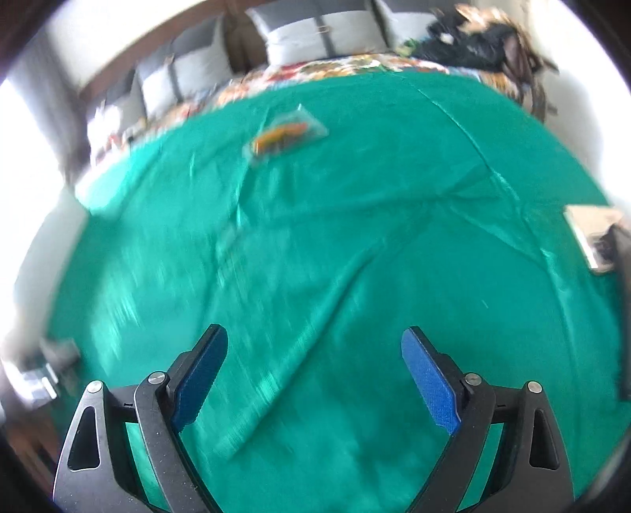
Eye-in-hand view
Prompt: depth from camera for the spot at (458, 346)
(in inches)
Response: Depth: 4.4 in.

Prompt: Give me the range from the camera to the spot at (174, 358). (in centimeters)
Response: Approximately 14.2 cm.

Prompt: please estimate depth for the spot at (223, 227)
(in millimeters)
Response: About 199 mm from the camera.

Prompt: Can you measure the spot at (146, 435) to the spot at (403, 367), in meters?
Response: Straight line: 0.117 m.

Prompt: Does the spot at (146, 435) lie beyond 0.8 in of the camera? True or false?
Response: True

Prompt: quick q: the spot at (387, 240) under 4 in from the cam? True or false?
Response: False

